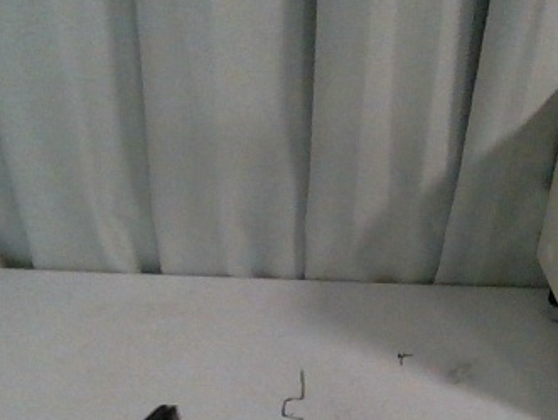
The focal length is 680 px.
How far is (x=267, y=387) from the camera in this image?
0.486m

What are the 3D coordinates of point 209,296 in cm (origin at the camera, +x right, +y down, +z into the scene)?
(-6.1, 7.6, 59.3)

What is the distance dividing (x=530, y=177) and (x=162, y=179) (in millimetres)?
296

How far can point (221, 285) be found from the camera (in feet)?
1.993

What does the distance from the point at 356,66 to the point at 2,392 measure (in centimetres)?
34.6

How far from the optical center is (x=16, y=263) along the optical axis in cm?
63.3

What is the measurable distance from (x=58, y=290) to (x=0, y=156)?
0.408 ft

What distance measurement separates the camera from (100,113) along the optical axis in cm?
53.6

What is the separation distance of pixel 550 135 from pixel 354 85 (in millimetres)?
158

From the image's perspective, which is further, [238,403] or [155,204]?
[155,204]

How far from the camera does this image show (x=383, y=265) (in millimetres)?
593

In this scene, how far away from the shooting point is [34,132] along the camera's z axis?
54.0 centimetres

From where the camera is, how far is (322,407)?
18.41 inches

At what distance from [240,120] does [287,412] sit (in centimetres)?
22.3

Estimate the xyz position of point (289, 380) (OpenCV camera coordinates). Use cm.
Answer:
(0.8, 12.7, 49.4)

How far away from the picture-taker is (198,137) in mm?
535

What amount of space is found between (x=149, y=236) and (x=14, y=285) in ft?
0.422

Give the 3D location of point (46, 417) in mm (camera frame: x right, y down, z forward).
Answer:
(-160, 143, 459)

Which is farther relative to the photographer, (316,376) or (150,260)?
(150,260)

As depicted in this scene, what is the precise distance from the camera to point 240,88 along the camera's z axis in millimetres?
516
